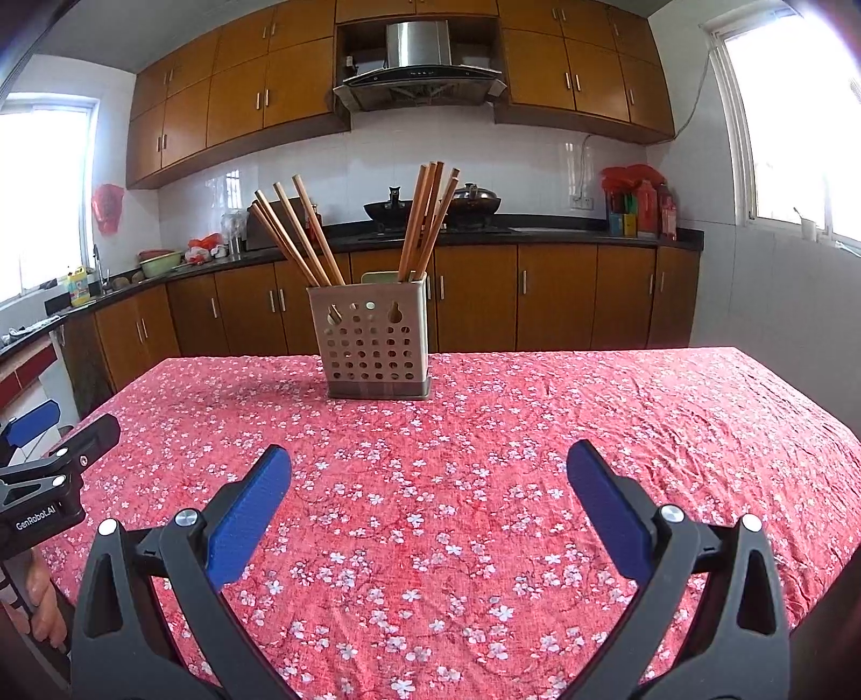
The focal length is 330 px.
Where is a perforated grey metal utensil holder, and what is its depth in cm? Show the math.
Pixel: (372, 341)
Edges: (366, 273), (370, 399)
Size in pixels = sqrt((370 - 366)^2 + (399 - 273)^2) = 126 px
True size: about 15.0 cm
Distance from the camera = focal length * true size / size in pixels = 330 * 15.0 / 126 = 39.3 cm
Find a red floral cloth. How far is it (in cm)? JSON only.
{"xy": [429, 555], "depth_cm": 19.0}
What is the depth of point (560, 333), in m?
1.526
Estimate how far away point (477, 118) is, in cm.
161.3
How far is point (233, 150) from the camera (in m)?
1.478
